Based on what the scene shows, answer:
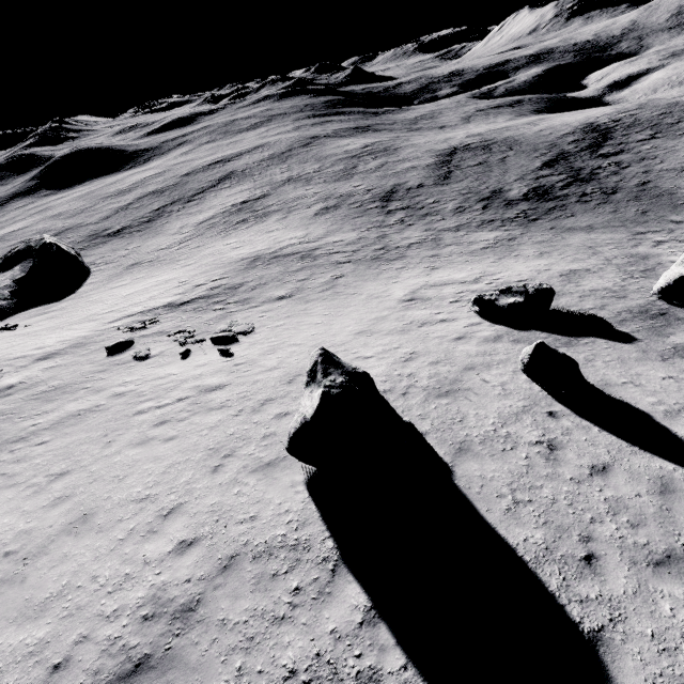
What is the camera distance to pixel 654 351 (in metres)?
12.5

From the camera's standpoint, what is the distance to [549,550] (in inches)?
251

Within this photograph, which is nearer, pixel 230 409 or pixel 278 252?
pixel 230 409

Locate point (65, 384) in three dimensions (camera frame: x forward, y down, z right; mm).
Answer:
(14516, 1792, -11726)

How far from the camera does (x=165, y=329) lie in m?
19.6

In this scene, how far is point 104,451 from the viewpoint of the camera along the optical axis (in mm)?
10078

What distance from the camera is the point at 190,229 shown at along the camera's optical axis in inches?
1923

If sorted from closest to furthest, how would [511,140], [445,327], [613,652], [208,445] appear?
[613,652] < [208,445] < [445,327] < [511,140]

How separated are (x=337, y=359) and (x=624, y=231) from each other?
30937mm

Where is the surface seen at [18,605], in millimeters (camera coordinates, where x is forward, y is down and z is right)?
(6516, 5019, -6159)

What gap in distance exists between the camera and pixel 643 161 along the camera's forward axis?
120 feet

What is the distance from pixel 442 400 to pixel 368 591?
5829 mm

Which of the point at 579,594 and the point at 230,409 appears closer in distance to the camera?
the point at 579,594

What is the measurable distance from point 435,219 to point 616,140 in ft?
95.2

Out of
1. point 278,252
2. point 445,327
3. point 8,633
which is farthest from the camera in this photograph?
point 278,252

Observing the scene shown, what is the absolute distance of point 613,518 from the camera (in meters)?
6.78

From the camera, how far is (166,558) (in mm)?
6953

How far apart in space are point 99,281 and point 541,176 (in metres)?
50.7

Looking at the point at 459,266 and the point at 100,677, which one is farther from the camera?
the point at 459,266

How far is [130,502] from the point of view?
827 cm

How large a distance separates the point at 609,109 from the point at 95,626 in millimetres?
79061

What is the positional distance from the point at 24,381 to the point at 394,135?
84.8 m

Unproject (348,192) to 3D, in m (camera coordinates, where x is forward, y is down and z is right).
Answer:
(44.50, -19.40, 0.90)
